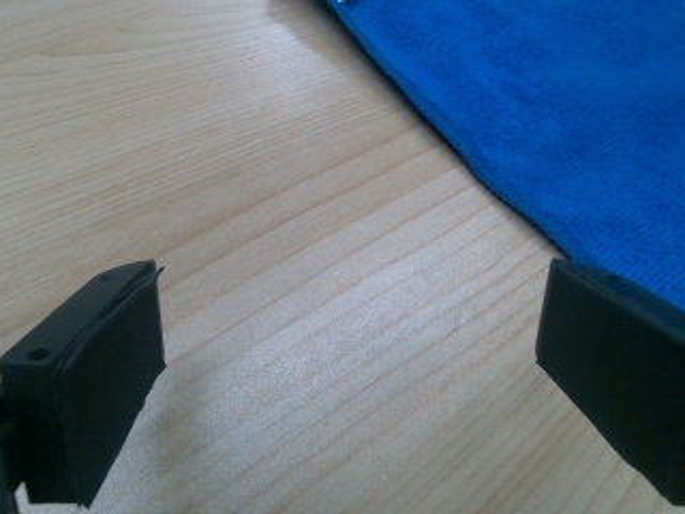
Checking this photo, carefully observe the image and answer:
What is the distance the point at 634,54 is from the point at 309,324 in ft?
0.602

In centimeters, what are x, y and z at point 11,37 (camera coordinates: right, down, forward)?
(-12.7, -8.5, 16.5)

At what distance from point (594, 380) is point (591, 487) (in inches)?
1.85

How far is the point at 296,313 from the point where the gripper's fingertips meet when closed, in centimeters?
2.1

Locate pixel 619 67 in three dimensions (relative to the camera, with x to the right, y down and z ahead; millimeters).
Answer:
(112, -77, 199)

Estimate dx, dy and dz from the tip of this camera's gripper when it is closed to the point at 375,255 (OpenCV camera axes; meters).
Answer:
(0.010, -0.007, 0.028)

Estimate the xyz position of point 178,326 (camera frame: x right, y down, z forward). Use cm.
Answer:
(-4.4, 1.9, 12.0)

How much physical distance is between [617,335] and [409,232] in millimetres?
73

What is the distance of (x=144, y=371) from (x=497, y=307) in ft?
0.323

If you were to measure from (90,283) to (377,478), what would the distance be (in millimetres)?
78

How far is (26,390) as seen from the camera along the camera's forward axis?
57 mm

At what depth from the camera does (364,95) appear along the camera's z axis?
0.175 m

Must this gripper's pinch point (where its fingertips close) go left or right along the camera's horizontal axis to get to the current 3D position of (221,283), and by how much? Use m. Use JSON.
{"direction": "left", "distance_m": 0.034}

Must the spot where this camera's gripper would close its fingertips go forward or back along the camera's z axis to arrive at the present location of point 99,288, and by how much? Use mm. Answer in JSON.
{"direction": "back", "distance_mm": 36}

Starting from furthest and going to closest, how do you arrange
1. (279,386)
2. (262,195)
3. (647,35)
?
(647,35) > (262,195) > (279,386)

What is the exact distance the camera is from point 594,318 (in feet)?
0.285

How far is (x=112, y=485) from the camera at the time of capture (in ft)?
0.328

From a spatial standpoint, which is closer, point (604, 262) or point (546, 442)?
point (546, 442)

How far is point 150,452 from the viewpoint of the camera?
0.343 ft

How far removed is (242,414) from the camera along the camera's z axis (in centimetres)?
11.2

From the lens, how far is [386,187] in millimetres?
154

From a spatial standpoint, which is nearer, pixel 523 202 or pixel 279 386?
pixel 279 386

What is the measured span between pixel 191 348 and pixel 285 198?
5.5 centimetres

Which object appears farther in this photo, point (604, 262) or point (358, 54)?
point (358, 54)

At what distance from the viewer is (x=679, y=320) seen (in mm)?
75

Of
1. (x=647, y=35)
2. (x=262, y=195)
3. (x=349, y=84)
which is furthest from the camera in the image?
(x=647, y=35)

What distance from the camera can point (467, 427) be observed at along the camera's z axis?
4.71 inches
